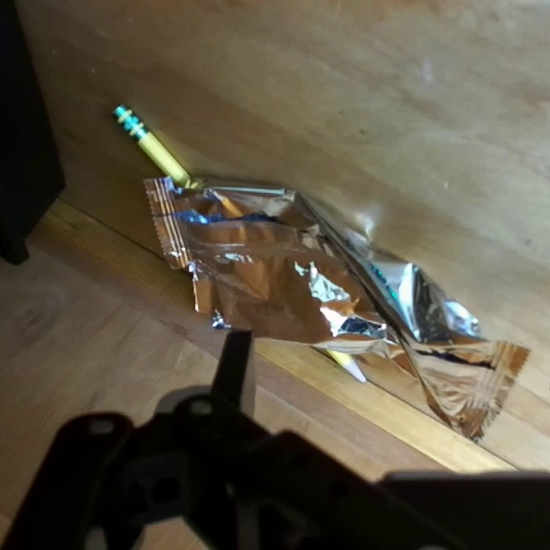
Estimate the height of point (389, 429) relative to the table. Around 15mm
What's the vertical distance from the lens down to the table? Around 134mm
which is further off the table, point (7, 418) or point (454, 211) Point (7, 418)
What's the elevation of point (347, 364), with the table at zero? Around 0mm
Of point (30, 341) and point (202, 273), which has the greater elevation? Point (30, 341)
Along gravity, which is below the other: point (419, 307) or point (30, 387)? Point (419, 307)
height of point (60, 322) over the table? Around 48mm
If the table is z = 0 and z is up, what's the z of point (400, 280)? Around 19mm
